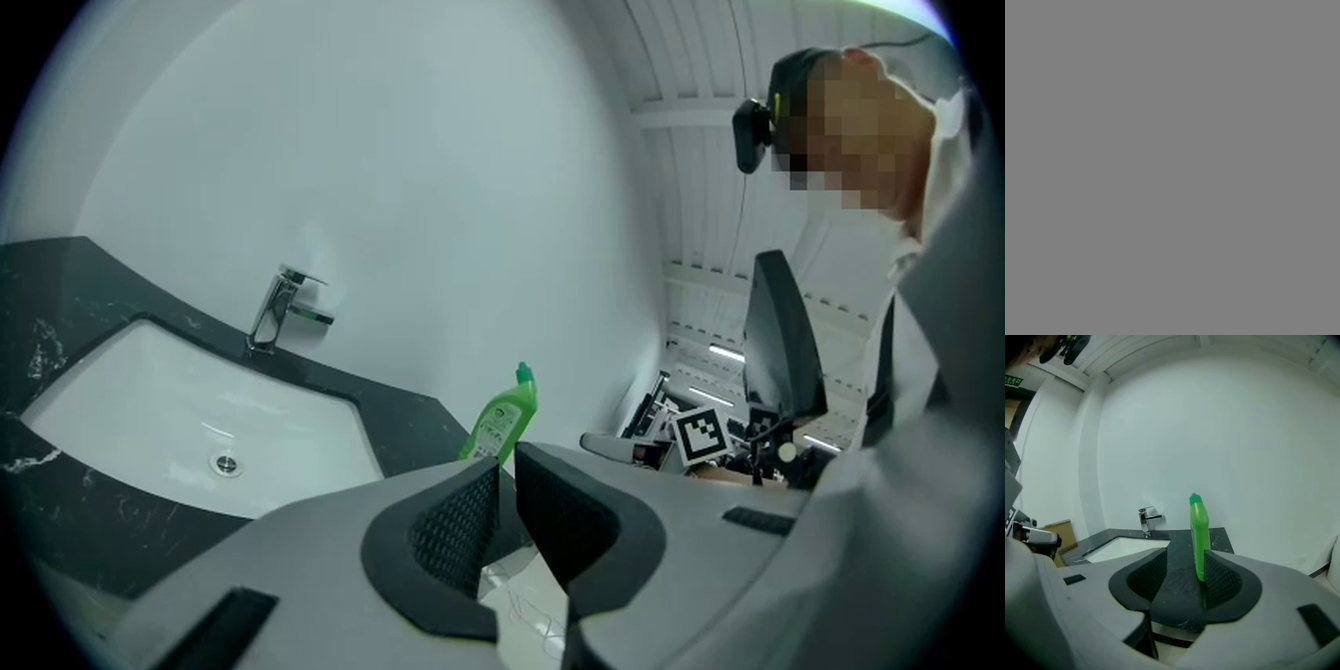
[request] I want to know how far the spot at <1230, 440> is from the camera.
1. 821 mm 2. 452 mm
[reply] 2
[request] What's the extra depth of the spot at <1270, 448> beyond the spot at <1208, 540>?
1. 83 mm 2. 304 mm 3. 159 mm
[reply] 3
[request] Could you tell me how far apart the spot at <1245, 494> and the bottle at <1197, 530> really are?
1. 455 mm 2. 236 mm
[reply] 1
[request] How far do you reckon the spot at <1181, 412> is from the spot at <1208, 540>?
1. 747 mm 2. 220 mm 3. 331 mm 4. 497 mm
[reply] 1
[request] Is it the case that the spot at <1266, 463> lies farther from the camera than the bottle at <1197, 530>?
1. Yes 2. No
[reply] 1
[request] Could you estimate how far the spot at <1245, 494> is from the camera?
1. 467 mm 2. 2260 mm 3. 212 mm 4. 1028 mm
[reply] 1
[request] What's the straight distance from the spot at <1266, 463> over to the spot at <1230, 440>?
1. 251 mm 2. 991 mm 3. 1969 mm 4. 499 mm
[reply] 1
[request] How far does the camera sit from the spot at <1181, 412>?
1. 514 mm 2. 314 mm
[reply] 1
